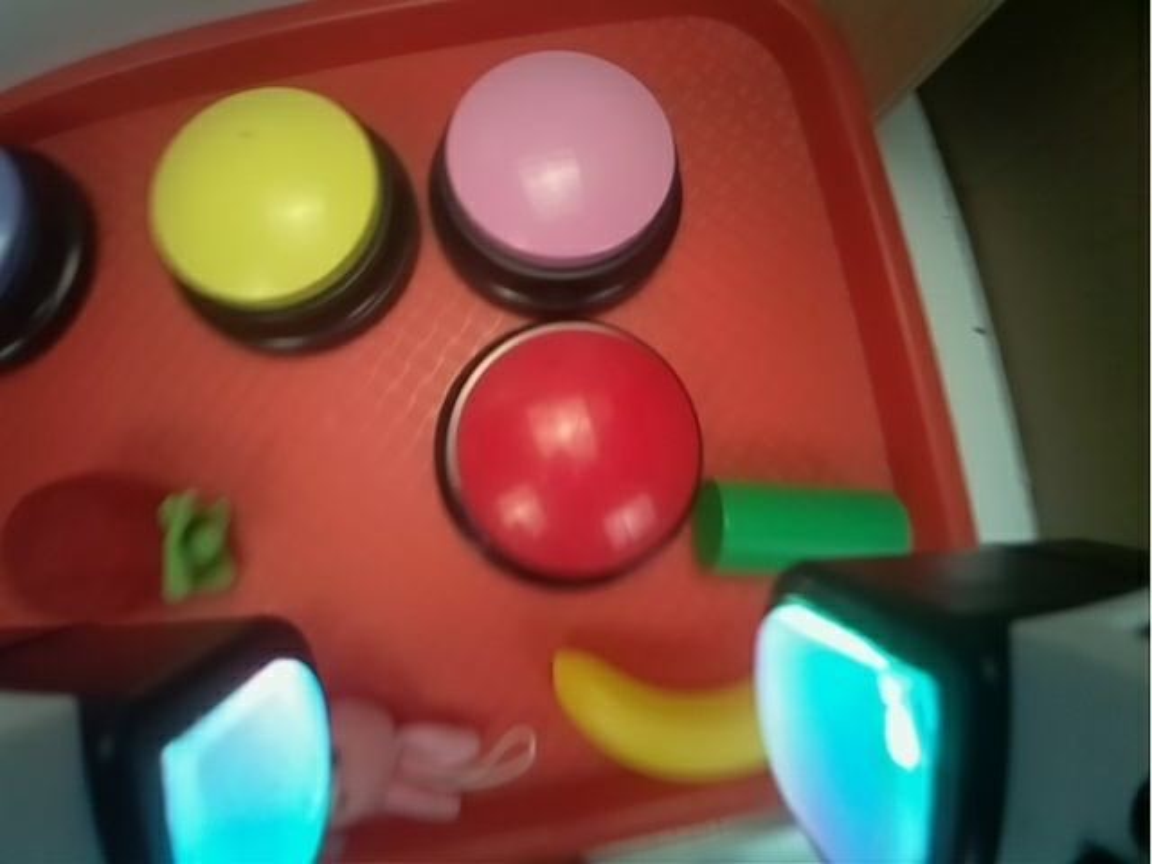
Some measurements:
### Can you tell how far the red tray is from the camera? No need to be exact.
approx. 21 cm

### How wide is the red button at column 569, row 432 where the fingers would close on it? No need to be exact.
approx. 7 cm

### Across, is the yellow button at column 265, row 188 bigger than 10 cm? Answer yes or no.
no

